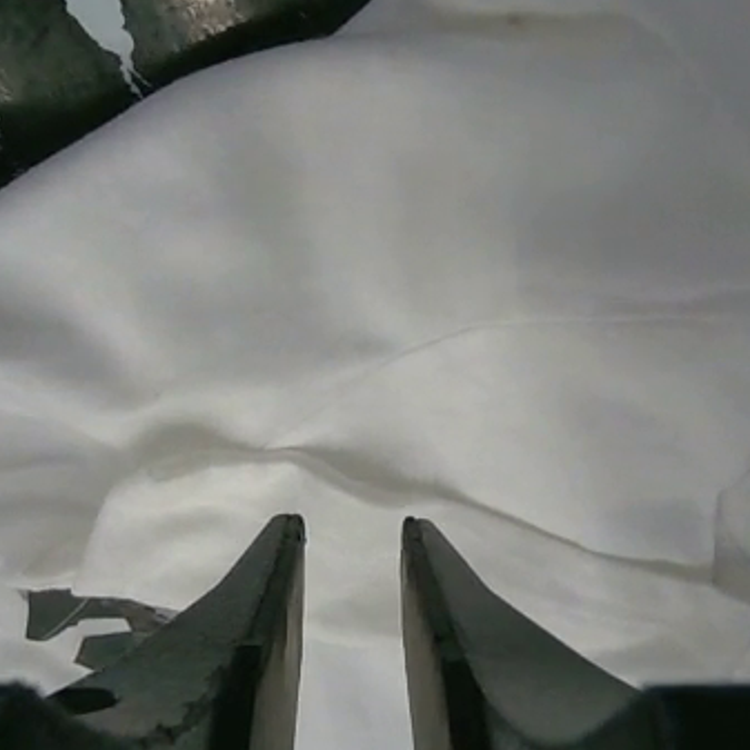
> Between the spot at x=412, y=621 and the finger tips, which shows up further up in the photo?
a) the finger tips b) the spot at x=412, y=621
a
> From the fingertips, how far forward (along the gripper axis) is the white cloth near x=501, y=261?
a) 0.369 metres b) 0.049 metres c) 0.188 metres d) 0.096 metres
b
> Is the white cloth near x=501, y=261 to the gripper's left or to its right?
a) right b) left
a
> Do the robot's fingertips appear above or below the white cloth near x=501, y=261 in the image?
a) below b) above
a
